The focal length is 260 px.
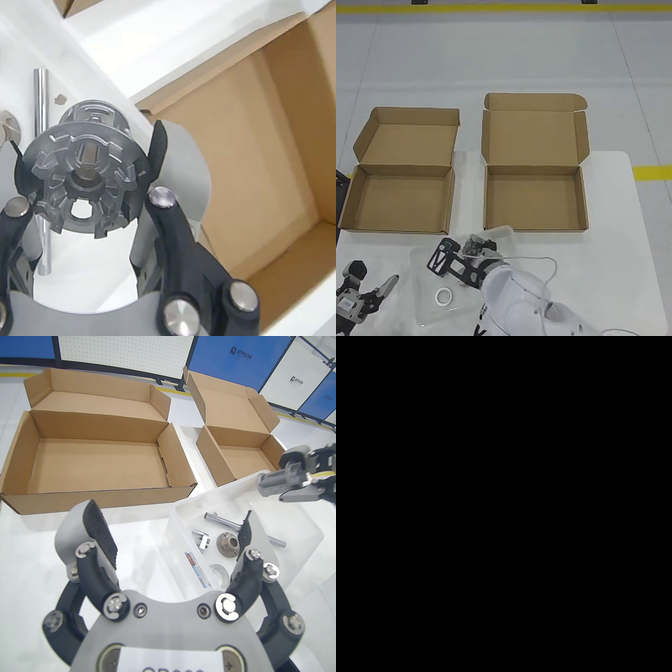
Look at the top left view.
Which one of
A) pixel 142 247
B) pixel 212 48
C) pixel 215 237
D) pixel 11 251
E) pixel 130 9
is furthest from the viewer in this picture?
pixel 215 237

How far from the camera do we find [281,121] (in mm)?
403

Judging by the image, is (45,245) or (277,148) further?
(277,148)

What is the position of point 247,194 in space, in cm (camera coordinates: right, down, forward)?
(10.6, 3.7, 40.7)

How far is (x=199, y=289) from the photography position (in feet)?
0.23

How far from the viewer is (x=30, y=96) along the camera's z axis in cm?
24.5

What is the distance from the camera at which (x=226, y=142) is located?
1.232ft

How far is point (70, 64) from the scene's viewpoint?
25.6 cm

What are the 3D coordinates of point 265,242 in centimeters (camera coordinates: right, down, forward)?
(13.6, 10.7, 44.3)

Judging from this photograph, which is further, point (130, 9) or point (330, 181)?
point (330, 181)

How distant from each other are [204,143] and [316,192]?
204 millimetres

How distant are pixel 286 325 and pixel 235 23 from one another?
478mm

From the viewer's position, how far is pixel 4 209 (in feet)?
0.25

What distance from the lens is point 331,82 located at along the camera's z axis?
0.33 metres

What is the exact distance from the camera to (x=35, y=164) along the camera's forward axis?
98mm

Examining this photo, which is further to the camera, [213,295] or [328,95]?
[328,95]

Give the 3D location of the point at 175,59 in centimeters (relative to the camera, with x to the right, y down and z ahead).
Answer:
(1.0, -12.7, 30.9)

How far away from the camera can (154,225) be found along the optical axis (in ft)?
0.28

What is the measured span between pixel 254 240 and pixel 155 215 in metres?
0.38

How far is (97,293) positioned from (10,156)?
287mm

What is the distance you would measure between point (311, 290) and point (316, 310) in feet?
0.56

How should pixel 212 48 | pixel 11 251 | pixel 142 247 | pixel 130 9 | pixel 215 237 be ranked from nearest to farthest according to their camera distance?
1. pixel 11 251
2. pixel 142 247
3. pixel 130 9
4. pixel 212 48
5. pixel 215 237

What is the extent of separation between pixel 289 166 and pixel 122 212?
36.4cm
